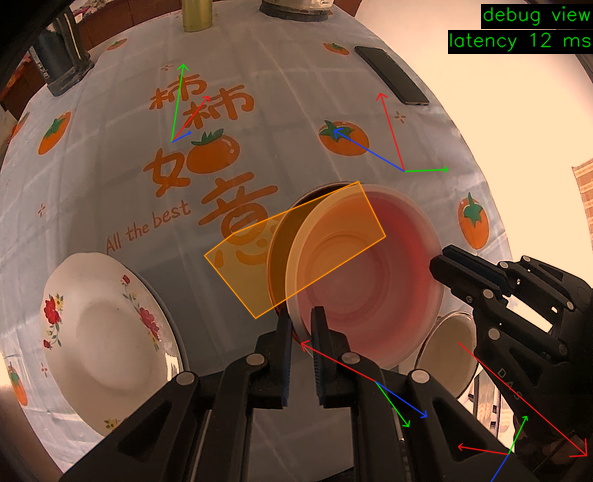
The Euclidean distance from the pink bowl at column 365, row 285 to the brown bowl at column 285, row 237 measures 3.1 in.
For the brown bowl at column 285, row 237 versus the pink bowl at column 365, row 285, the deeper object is the pink bowl.
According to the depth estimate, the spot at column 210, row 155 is 8.1 in from the camera.
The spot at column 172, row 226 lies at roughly 7.4 in from the camera.
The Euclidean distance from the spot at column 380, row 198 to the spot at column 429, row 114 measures 11.9 in.
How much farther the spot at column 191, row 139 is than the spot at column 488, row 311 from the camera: 4.6 in.
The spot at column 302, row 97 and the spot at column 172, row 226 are 8.6 in apart.
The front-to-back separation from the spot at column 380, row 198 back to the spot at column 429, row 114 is 5.8 in.
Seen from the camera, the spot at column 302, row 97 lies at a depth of 9.4 in.
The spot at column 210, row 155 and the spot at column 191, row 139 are 1.4 in apart.
